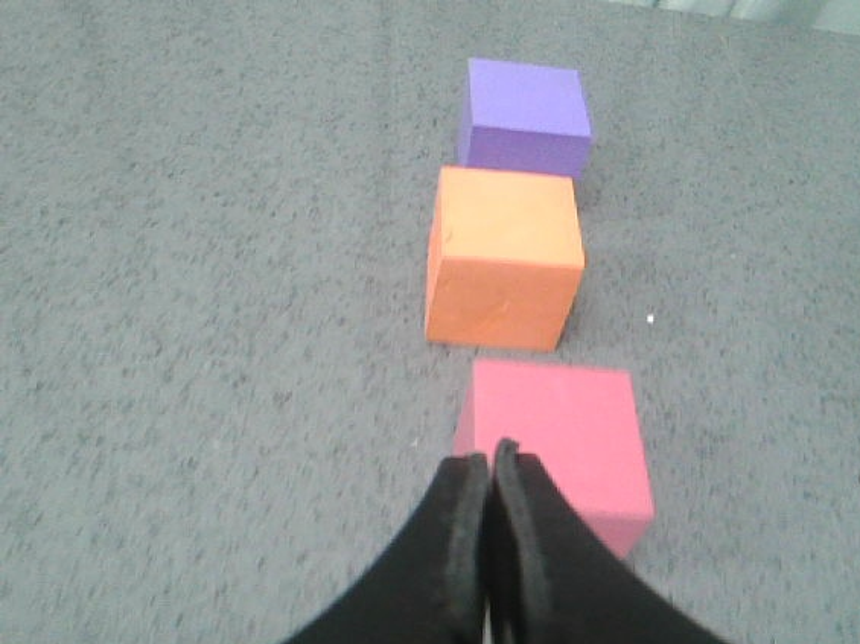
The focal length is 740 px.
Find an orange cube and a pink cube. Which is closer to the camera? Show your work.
Orange cube: pixel (506, 265), depth ≈ 31.2 cm
Pink cube: pixel (573, 417), depth ≈ 26.3 cm
Depths: 26.3 < 31.2
Closer: pink cube
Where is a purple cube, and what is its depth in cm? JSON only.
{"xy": [525, 114], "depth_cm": 38.0}
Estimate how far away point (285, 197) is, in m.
0.404
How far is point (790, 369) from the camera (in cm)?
37.5
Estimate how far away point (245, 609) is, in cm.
26.5
